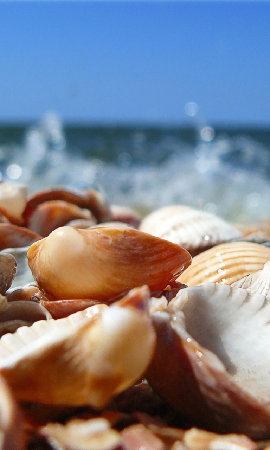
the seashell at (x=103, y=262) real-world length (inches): 1.0
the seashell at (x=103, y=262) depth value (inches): 4.3
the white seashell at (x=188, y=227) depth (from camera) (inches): 6.4
